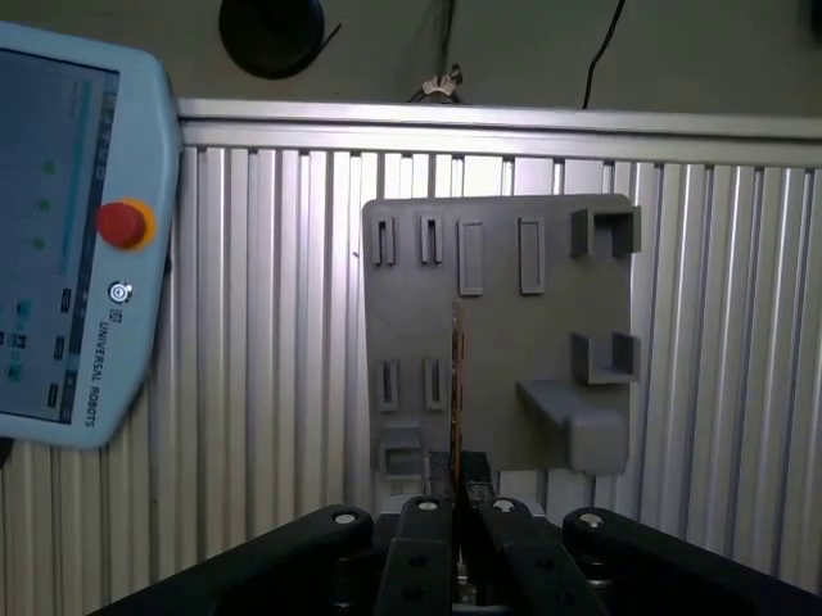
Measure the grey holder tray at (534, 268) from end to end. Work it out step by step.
Real size ≈ 21.4 cm
Opposite edges: (500, 198), (507, 469)
Size in pixels = √((507 - 500)² + (469 - 198)²) = 271 px
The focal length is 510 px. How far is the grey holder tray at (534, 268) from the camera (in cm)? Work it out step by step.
Distance from the camera = focal length · real size / size in pixels = 510 · 21.4 / 271 = 40.3 cm
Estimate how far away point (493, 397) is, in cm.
40.0
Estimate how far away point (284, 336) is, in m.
0.40
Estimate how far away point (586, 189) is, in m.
0.39
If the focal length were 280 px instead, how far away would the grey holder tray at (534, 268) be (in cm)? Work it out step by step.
Distance from the camera = focal length · real size / size in pixels = 280 · 21.4 / 271 = 22.1 cm
